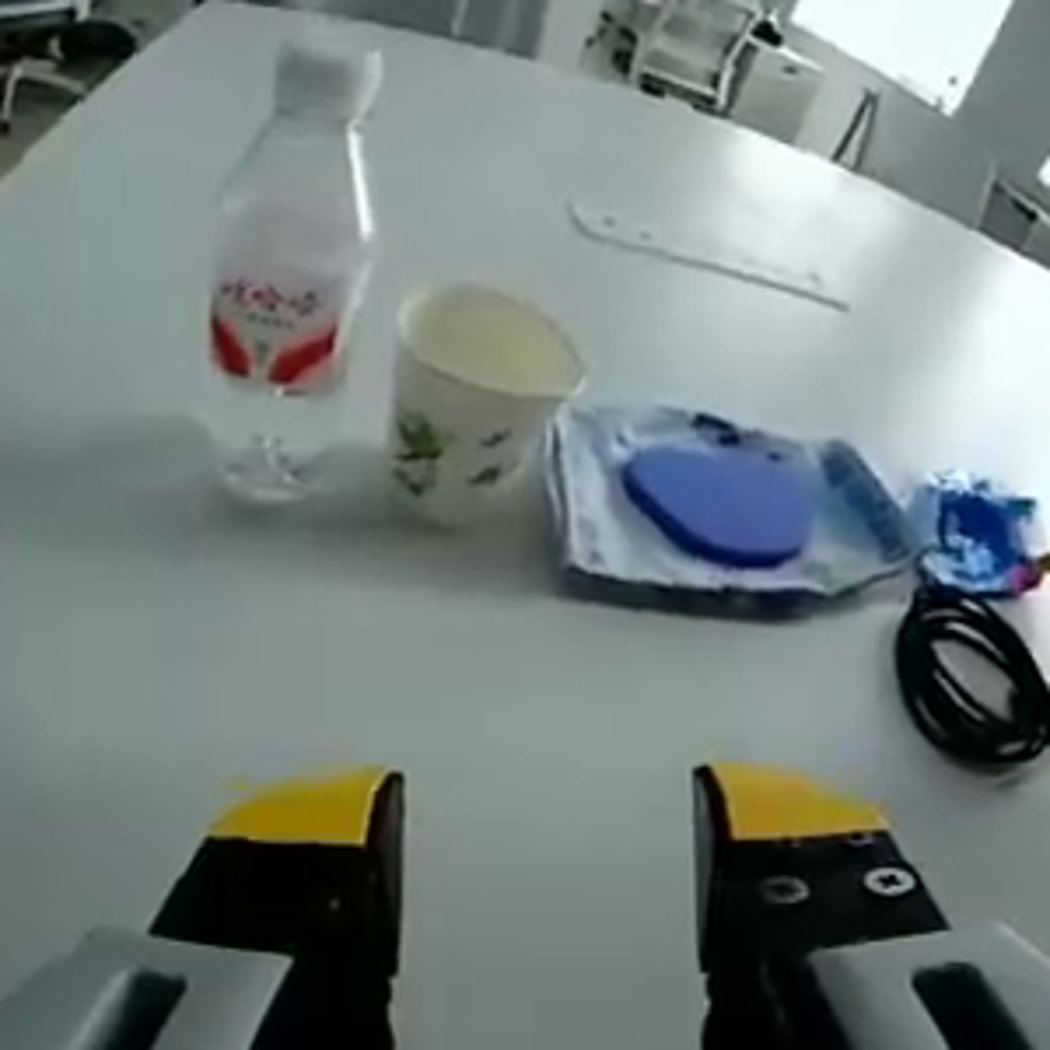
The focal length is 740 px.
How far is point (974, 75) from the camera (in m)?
2.622
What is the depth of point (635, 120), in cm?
90.7
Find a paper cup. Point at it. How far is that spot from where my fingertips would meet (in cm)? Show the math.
Where the fingertips would meet: pixel (536, 735), depth ~ 12.4 cm
Paper cup: pixel (446, 463), depth ~ 27.8 cm
Ahead = object depth - fingertip depth = 27.8 - 12.4 = 15.4 cm
Right of the fingertips ~ -3.7 cm
Down from the fingertips ~ -4.5 cm
Total distance = sqrt(ahead**2 + right**2 + down**2) = sqrt(15.4**2 + (-3.7)**2 + (-4.5)**2) = 16.5 cm
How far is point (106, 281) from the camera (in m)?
0.343
